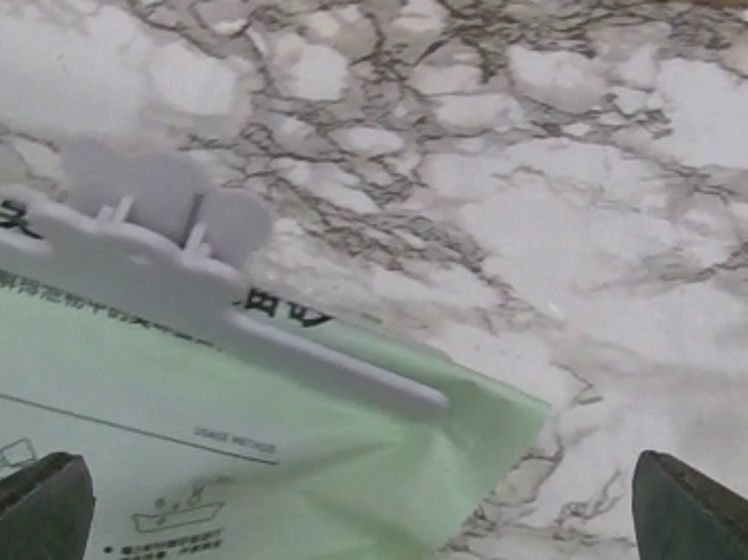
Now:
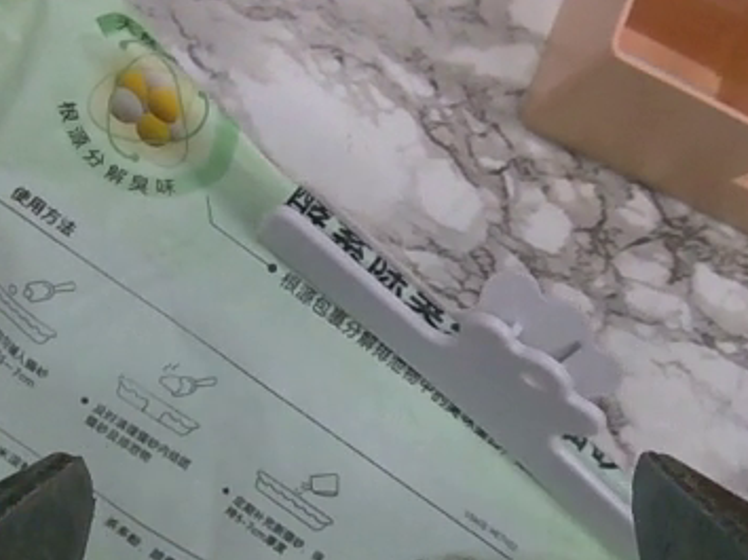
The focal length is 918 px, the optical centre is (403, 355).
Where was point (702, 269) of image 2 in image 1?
[517, 52]
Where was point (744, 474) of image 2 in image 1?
[648, 263]
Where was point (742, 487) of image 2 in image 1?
[652, 277]
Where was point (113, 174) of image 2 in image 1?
out of view
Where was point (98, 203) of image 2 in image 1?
out of view
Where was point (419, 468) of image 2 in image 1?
[118, 399]
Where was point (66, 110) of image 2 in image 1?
out of view
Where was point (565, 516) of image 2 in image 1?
[317, 394]
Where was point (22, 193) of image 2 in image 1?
out of view
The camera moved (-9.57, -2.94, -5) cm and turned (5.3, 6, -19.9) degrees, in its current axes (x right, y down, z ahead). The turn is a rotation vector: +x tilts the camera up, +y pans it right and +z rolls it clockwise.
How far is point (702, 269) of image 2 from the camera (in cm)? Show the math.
Same point in image 1: (517, 52)
Lens distortion: small
Corrected for the turn = (517, 52) rotated by (-5.3, -6, 19.9) degrees = (499, 183)
Parallax in x = 499 - 702 = -203 px
Pixels from centre = 499 - 403 = 96 px
Depth = (focal length × move right - pixels from centre × move ahead) / parallax = (918 × (-9.57) - 96 × (-5)) / (-203) = (-8785.26 - (-480)) / (-203) = -8305.26 / (-203) = 40.9 cm
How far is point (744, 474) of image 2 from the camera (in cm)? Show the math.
Same point in image 1: (648, 263)
Lens distortion: small
Corrected for the turn = (648, 263) rotated by (-5.3, -6, 19.9) degrees = (551, 418)
Parallax in x = 551 - 744 = -193 px
Pixels from centre = 551 - 403 = 148 px
Depth = (focal length × move right - pixels from centre × move ahead) / parallax = (918 × (-9.57) - 148 × (-5)) / (-193) = (-8785.26 - (-740)) / (-193) = -8045.26 / (-193) = 41.7 cm
